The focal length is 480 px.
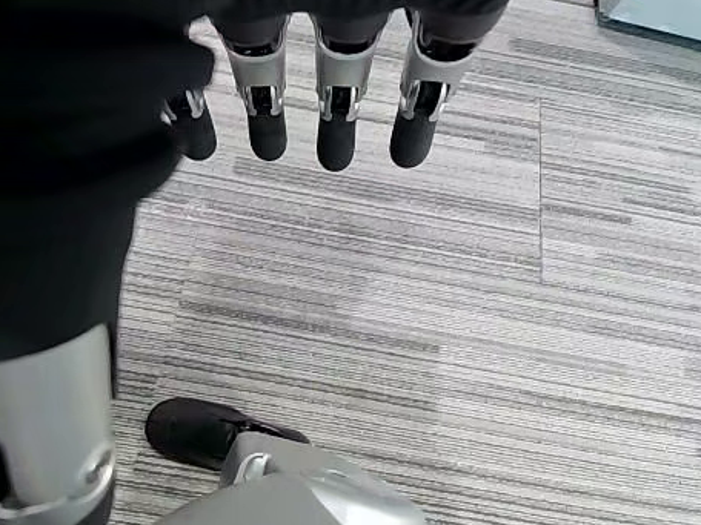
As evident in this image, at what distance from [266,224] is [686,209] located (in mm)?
568

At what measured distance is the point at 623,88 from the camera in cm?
76.8

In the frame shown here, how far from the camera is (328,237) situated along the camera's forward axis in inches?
23.83

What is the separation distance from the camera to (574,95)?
748 millimetres

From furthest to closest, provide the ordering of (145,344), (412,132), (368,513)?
(145,344), (368,513), (412,132)

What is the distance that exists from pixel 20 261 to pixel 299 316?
0.51 metres

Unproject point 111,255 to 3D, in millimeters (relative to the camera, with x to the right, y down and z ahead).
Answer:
(-34, -1, 65)

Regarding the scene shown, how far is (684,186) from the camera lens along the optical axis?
0.72 m

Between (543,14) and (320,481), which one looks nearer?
(320,481)

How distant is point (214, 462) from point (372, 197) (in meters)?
0.37

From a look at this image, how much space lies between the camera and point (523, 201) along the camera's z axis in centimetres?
67.1

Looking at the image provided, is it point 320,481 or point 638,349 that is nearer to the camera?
point 320,481

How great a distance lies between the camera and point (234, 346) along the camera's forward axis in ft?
1.77

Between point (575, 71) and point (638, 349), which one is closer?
point (638, 349)

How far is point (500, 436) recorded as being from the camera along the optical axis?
1.826 feet

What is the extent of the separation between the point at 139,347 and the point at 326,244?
250 millimetres

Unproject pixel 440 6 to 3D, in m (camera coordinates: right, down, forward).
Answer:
(0.015, -0.043, 0.083)

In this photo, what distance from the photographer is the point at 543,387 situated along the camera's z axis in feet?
1.92

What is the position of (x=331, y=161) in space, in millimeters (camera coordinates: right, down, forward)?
(-8, -40, 190)

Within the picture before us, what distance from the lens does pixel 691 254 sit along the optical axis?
686mm

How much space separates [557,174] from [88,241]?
71.8 centimetres

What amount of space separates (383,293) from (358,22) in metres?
0.48

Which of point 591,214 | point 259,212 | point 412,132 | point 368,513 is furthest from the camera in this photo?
point 591,214
